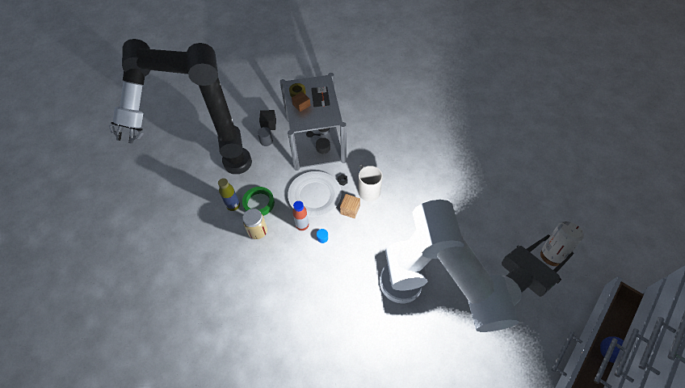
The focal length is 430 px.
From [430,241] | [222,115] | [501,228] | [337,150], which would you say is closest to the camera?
[430,241]

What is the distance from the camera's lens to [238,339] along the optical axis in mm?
1211

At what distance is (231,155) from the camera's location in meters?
1.42

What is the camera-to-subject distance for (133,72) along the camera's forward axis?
4.095 ft

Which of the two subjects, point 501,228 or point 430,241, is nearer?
point 430,241

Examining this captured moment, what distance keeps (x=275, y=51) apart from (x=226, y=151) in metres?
0.64

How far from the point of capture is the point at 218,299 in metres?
1.27

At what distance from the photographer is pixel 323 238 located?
52.67 inches

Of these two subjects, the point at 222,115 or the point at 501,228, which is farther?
the point at 501,228

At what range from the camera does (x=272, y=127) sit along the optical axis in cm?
159.1

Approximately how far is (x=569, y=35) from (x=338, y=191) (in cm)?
126.1

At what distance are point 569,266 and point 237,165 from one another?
1103 millimetres

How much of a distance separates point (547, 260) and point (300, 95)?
879 millimetres

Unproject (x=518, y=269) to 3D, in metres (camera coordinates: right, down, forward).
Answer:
(0.433, 0.186, 1.071)

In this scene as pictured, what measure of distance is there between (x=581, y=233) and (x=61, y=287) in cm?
148.0

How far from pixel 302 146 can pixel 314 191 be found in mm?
196

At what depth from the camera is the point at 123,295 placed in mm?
1281

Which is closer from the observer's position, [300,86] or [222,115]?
[222,115]

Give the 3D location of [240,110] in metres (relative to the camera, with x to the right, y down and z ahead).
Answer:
(-0.390, -0.319, 1.659)

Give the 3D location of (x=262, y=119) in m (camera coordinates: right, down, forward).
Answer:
(-0.287, -0.269, 1.565)

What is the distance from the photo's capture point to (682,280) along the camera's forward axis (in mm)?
1001

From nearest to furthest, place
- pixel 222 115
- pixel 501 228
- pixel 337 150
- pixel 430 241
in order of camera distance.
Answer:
pixel 430 241 < pixel 222 115 < pixel 501 228 < pixel 337 150

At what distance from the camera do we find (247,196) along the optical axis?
1428mm
